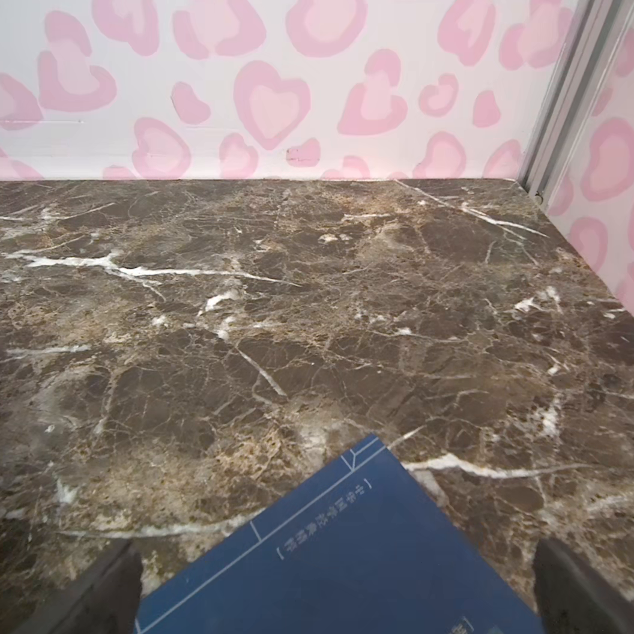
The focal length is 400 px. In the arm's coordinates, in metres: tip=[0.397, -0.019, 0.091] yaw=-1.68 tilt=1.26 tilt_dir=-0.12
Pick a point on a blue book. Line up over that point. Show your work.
Blue book: pixel (386, 607)
Going straight down, the gripper lands at: (324, 616)
Gap right in the image ≈ 0.024 m
Gap up in the image ≈ 0.002 m
Image right, in the arm's axes = (cos(yaw), sin(yaw)) = (cos(-1.68), sin(-1.68)) = (-0.109, -0.994)
Image up, in the arm's axes = (-sin(yaw), cos(yaw)) = (0.994, -0.109)
Move = gap right × image right + gap up × image up = 0.024 × (-0.109, -0.994) + 0.002 × (0.994, -0.109) = (-0.001, -0.024) m
New position = tip + move = (0.397, -0.019) + (-0.001, -0.024) = (0.396, -0.043) m
Distance to move = √((-0.001)² + (-0.024)²) = 0.024 m
Lined up before the move (within 0.02 m)? 0.024 ≥ 0.02, so no
